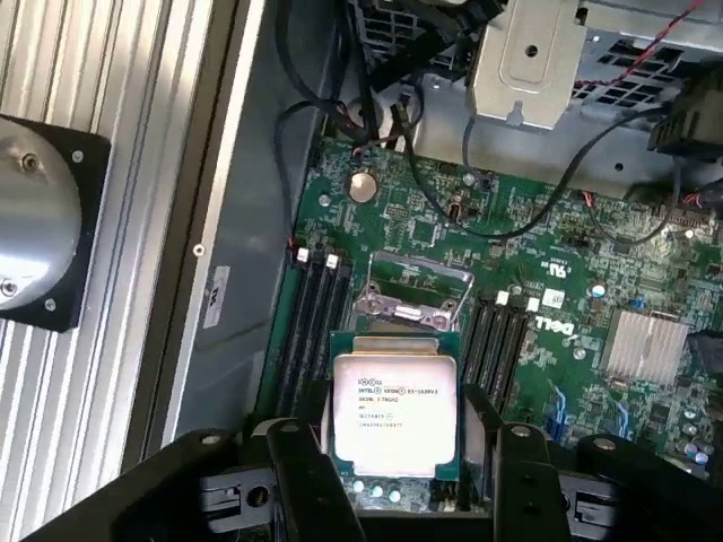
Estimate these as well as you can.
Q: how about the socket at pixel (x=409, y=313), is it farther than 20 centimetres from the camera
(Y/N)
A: Y
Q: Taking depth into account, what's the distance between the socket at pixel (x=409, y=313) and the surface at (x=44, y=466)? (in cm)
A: 33.7 centimetres
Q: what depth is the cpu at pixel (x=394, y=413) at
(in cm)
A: 14.3 centimetres
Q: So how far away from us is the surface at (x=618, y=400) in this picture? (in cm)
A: 30.2 centimetres
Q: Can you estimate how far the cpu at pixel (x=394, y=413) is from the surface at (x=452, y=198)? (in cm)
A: 19.8 centimetres
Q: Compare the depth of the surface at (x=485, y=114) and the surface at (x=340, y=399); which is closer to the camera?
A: the surface at (x=340, y=399)
